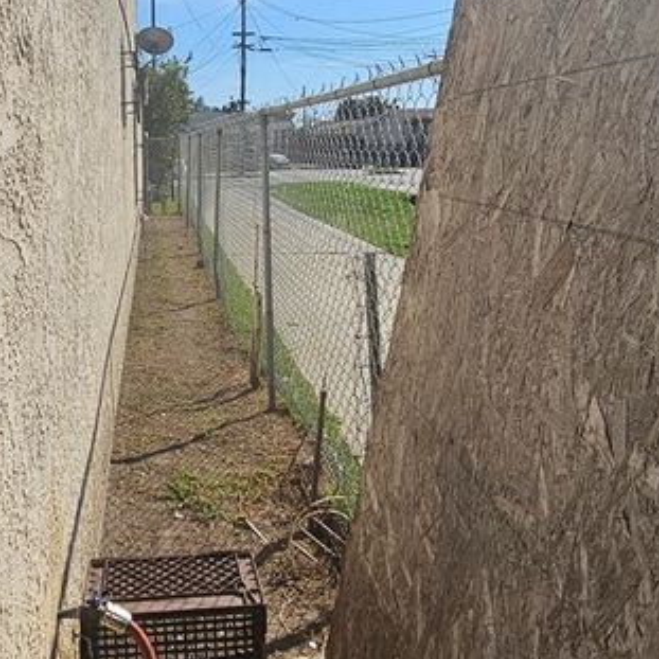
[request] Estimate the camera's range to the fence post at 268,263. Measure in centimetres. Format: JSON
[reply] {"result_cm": 387}
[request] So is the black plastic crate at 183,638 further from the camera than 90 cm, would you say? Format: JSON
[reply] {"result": true}
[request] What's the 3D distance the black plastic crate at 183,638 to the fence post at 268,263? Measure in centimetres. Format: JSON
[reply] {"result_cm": 187}
